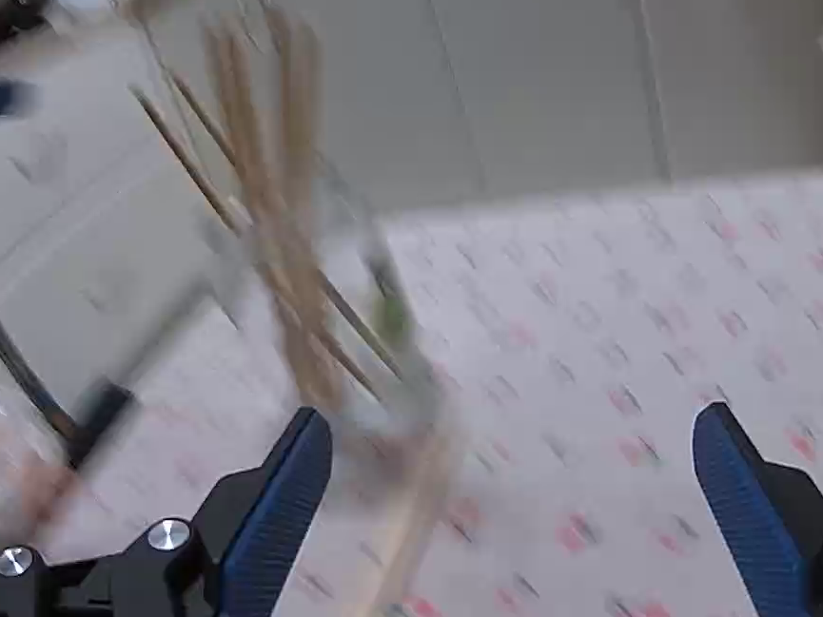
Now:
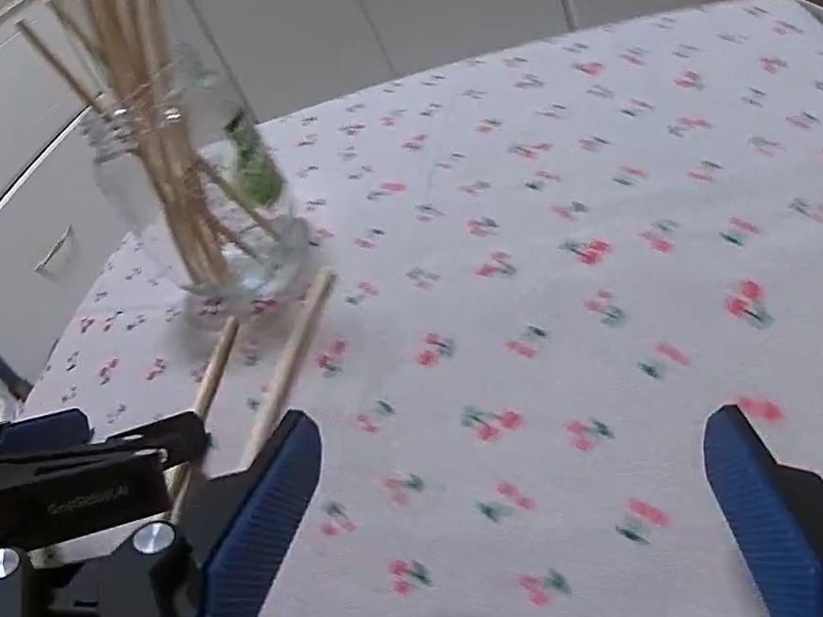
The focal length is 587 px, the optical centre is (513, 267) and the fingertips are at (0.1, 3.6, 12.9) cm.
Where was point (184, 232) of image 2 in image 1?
[301, 356]
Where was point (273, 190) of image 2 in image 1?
[402, 328]
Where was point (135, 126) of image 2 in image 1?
[261, 239]
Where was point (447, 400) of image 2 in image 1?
[591, 587]
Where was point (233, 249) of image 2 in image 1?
[353, 382]
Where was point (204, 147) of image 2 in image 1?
[334, 274]
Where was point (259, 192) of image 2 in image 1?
[388, 329]
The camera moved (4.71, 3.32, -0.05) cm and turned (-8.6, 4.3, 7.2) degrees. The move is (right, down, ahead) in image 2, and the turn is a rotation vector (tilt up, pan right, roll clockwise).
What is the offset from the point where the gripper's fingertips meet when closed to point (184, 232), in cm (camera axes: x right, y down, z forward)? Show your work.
Same point in image 1: (301, 356)
Lens distortion: too large to triangulate
Estimated depth ≈ 24.8 cm
Right of the camera ≈ -15.7 cm
Down from the camera ≈ -1.7 cm
Offset = (right, down, depth) − fingertips = (-15.7, -1.7, 24.8) − (0.1, 3.6, 12.9) = (-15.8, -5.3, 11.9) cm
Between the fingers? no
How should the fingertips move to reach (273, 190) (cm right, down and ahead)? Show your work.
Same point in image 1: (402, 328)
Lens distortion: too large to triangulate
Estimated depth ≈ 27.0 cm
Right of the camera ≈ -11.8 cm
Down from the camera ≈ -3.8 cm
Offset = (right, down, depth) − fingertips = (-11.8, -3.8, 27.0) − (0.1, 3.6, 12.9) = (-11.9, -7.4, 14.1) cm
Between the fingers? no
